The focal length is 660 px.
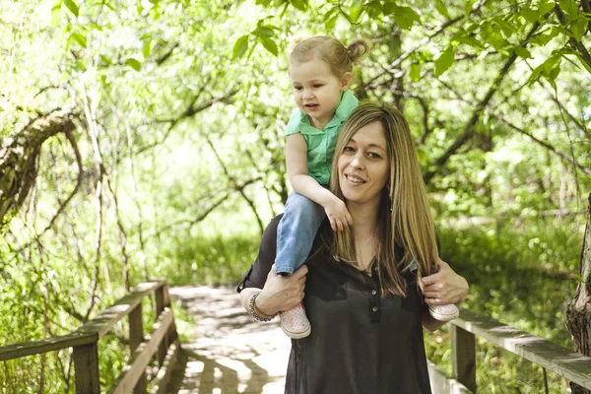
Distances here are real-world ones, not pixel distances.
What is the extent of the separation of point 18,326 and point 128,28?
3.55 meters

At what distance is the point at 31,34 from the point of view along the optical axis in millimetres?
4305

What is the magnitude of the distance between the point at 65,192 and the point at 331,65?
3.66 m

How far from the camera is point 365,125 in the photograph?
2096 millimetres

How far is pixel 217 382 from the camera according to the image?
208 inches

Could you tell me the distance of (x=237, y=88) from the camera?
22.4ft

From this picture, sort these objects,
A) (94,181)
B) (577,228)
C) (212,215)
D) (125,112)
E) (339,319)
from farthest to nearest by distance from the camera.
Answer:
(212,215) > (577,228) > (125,112) > (94,181) > (339,319)

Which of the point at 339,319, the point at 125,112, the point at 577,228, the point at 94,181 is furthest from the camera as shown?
the point at 577,228

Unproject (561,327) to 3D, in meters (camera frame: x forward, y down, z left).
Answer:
(6.51, 1.29, -2.64)

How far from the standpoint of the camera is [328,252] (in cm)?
218

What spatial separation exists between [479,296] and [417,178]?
19.9 ft

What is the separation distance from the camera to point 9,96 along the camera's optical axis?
359cm

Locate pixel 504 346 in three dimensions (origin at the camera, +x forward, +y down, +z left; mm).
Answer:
(2896, 657, -922)

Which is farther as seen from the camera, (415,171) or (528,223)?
(528,223)

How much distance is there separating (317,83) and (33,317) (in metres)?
2.37

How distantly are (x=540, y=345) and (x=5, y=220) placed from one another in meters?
2.64

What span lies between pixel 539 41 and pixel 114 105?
449cm

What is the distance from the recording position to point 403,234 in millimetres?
2105

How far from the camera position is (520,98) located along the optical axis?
29.3ft

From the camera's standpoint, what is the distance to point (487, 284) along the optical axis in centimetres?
825

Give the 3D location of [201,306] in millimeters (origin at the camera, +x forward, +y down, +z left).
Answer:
(8922, 1490, 1276)

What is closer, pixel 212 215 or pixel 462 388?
pixel 462 388

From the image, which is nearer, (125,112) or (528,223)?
(125,112)
